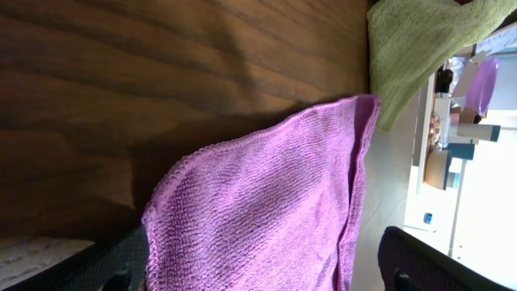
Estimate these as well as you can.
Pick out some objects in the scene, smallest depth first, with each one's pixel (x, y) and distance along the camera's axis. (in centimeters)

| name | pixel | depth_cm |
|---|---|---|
| pink cloth | [279, 207] | 16.0 |
| green cloth | [409, 40] | 26.3 |
| purple plastic bowl | [478, 97] | 139.6 |

